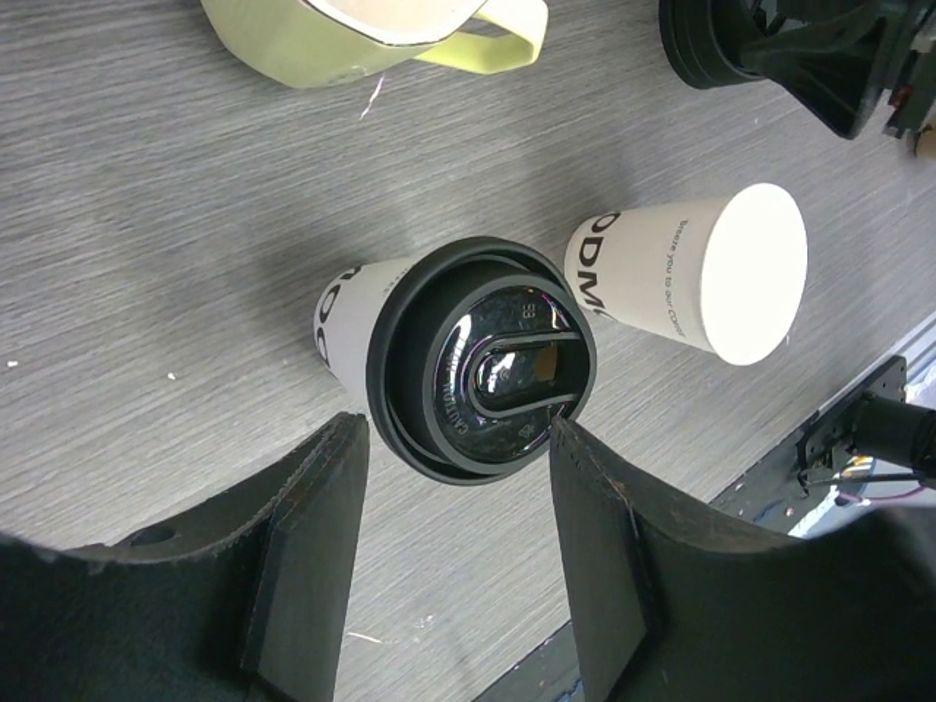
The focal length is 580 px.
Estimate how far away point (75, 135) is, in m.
0.217
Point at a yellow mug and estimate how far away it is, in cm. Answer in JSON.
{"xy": [300, 43], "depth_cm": 17.6}
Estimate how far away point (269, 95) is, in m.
0.251
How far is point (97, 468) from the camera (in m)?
0.242
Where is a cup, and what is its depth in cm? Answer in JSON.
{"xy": [707, 274], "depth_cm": 26.0}
